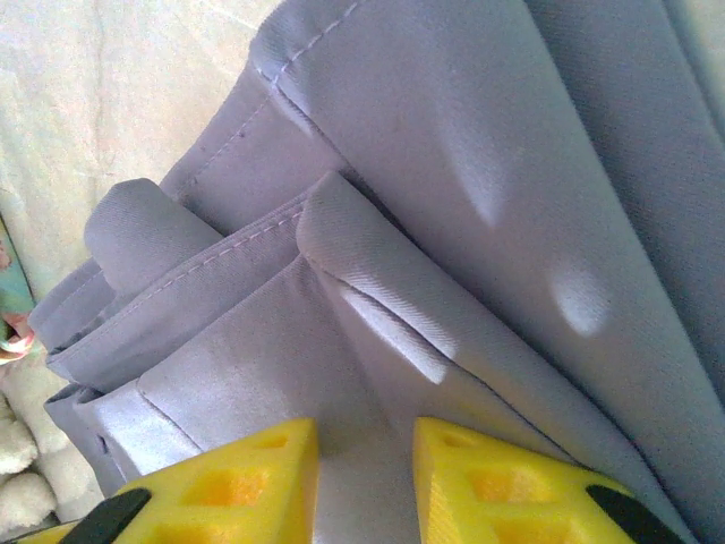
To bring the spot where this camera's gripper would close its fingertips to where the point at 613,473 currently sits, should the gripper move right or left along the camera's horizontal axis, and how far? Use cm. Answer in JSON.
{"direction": "right", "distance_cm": 3.7}

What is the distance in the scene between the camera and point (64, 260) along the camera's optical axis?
22.5cm

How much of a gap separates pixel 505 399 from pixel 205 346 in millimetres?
66

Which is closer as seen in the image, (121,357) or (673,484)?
(673,484)

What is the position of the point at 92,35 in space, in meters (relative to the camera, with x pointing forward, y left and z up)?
(0.144, 0.086, 0.077)

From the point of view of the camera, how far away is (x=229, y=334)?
9.7 centimetres

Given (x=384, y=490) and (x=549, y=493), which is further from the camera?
(x=384, y=490)

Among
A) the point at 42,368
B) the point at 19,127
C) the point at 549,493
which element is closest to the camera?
the point at 549,493

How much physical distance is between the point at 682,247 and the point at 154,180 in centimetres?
14.3

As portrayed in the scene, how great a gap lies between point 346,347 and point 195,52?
87 millimetres

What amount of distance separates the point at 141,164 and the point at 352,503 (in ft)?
0.408

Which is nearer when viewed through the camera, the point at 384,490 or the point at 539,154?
the point at 539,154

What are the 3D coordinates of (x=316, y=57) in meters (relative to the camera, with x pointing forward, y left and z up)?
(0.073, 0.007, 0.035)

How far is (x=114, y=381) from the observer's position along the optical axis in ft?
0.446

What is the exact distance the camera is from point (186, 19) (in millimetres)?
113

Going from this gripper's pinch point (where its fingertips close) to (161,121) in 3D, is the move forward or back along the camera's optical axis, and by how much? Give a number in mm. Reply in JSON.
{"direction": "forward", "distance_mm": 41}

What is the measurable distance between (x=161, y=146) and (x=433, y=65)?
4.06 inches

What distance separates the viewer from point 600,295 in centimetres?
6.4

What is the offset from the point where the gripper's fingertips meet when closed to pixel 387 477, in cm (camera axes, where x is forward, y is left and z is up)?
(0.1, -0.5, -0.8)

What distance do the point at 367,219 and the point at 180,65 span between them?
8.2 centimetres

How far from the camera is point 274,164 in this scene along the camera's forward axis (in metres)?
0.094

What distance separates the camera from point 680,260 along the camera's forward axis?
63 mm

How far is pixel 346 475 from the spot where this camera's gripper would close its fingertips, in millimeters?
10

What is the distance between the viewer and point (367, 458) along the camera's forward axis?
0.306 ft

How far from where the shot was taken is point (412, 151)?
0.235 ft

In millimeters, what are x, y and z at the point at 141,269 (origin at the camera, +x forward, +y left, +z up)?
(106, 52, 1)

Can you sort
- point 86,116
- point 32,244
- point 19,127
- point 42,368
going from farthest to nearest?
point 42,368 > point 32,244 > point 19,127 > point 86,116
